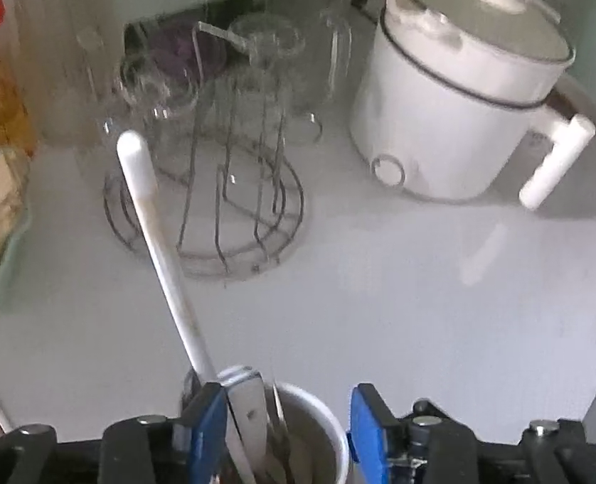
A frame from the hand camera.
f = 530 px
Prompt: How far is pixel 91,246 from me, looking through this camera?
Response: 16.1 in.

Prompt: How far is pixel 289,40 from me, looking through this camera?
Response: 15.8 in.

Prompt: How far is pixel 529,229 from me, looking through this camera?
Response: 20.8 in.

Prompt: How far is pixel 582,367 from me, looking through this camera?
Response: 17.1 in.

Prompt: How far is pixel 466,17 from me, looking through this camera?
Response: 15.1 in.

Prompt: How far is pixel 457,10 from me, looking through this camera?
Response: 15.3 in.

